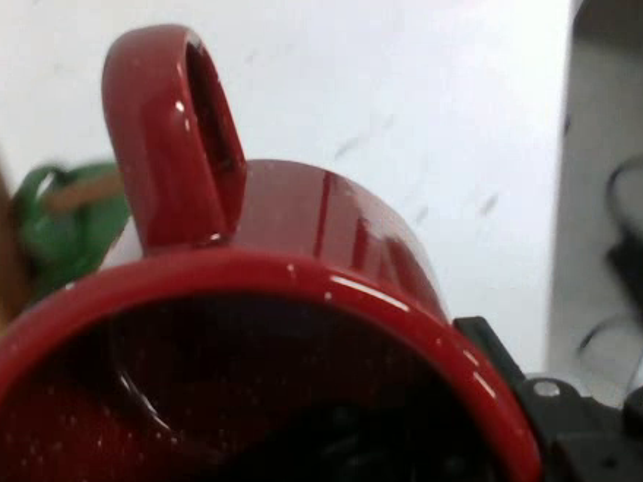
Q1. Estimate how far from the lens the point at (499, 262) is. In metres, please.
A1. about 0.562 m

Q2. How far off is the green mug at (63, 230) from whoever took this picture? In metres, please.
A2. about 0.375 m

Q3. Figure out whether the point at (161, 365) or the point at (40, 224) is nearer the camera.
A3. the point at (161, 365)

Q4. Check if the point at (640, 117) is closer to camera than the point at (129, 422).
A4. no

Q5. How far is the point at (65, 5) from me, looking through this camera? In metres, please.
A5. about 0.630 m

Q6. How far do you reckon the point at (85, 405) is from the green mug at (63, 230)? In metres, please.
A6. about 0.210 m

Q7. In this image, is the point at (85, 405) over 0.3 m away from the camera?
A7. no

